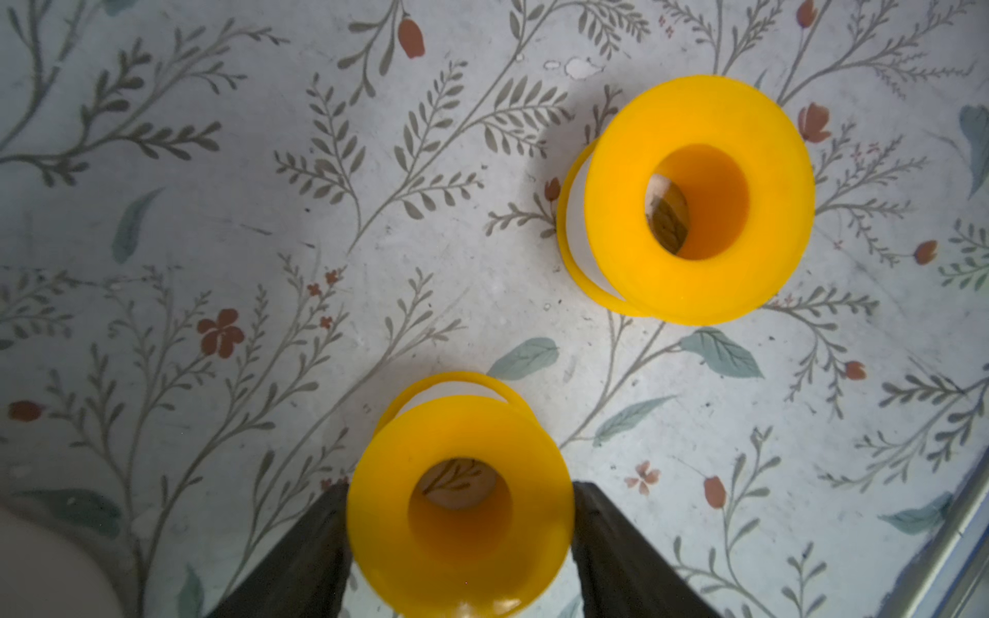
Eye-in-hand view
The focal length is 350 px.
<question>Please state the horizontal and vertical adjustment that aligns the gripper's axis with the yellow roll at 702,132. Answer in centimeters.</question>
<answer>The gripper should go 6.0 cm right and 8.5 cm up.</answer>
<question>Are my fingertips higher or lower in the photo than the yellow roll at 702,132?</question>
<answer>In the photo, the fingertips appear lower than the yellow roll at 702,132.</answer>
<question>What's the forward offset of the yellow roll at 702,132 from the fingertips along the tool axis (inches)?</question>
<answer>1.5 in along the approach axis.</answer>
